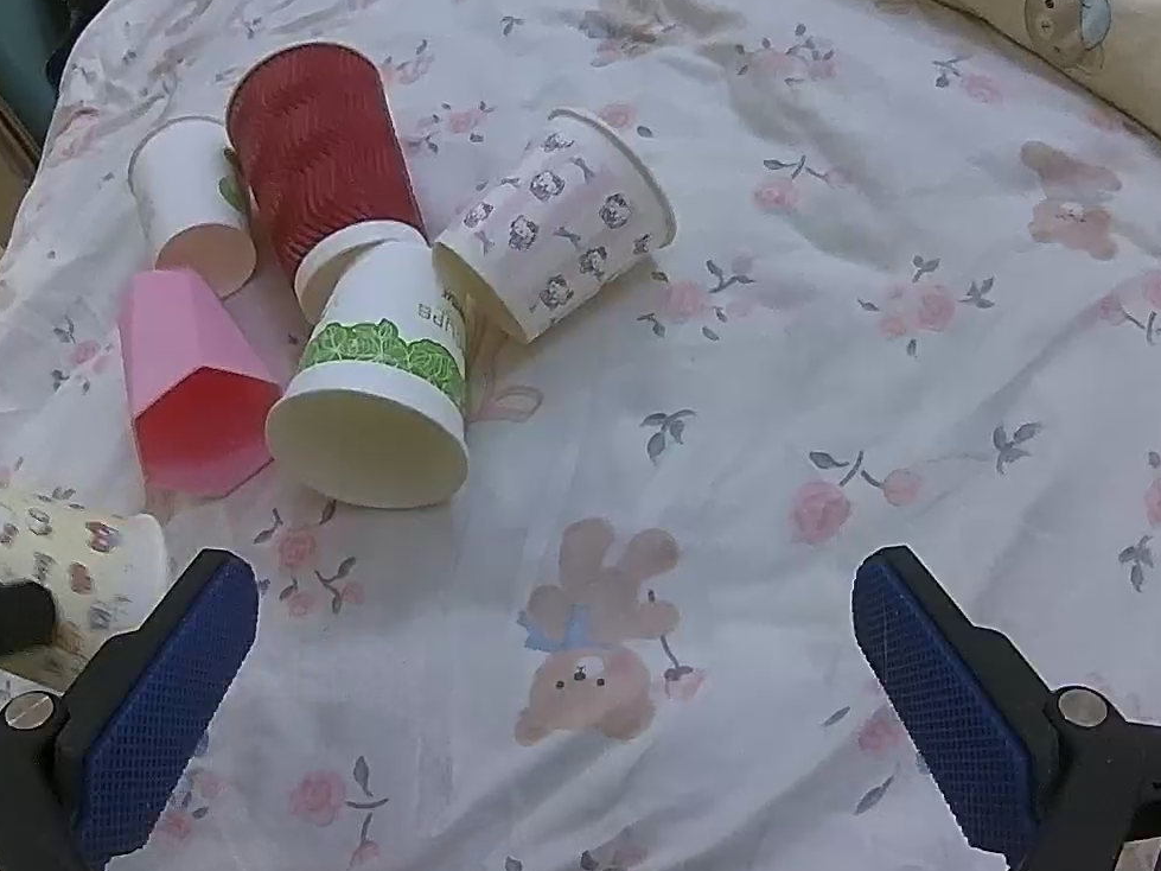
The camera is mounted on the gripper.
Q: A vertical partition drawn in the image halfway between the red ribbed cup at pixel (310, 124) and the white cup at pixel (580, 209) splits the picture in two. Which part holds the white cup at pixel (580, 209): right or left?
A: right
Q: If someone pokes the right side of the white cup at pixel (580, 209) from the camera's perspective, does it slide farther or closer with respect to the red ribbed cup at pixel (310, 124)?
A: closer
